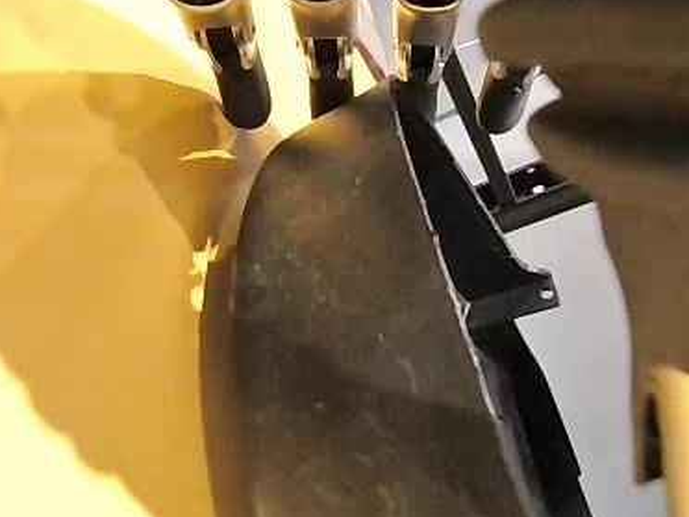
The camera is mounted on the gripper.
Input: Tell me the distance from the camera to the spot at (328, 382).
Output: The distance between the camera and the spot at (328, 382) comes out to 101 millimetres.
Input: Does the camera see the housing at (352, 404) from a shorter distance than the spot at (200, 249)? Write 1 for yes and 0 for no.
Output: 1
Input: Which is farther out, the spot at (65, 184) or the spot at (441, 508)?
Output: When the spot at (65, 184) and the spot at (441, 508) are compared by camera distance, the farther is the spot at (65, 184).
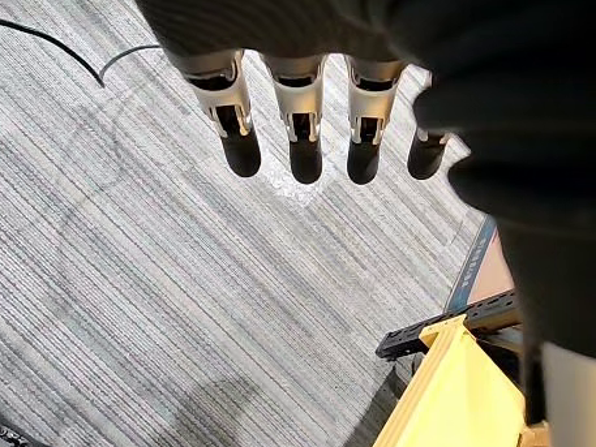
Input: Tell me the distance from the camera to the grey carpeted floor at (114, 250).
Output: The distance between the camera and the grey carpeted floor at (114, 250) comes out to 604 millimetres.
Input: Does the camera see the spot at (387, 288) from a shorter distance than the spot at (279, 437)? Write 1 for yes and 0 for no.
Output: 0
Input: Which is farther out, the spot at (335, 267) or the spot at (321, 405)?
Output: When the spot at (335, 267) and the spot at (321, 405) are compared by camera distance, the farther is the spot at (335, 267).
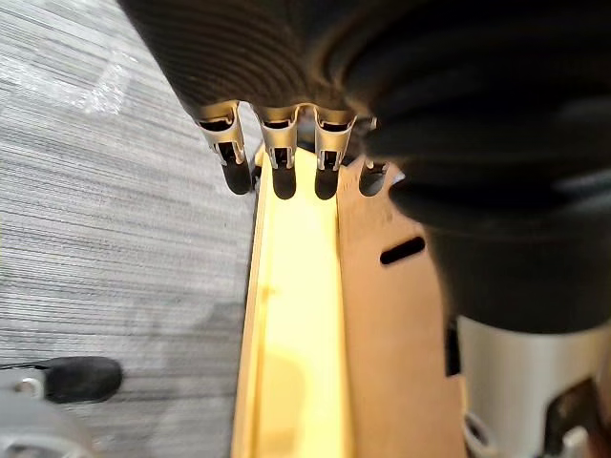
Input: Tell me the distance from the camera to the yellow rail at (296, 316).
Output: The distance between the camera and the yellow rail at (296, 316) comes out to 449 millimetres.
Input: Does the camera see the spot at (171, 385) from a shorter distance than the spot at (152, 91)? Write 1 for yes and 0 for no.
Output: 1
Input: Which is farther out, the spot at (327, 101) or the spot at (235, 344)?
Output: When the spot at (327, 101) and the spot at (235, 344) are compared by camera distance, the farther is the spot at (235, 344).
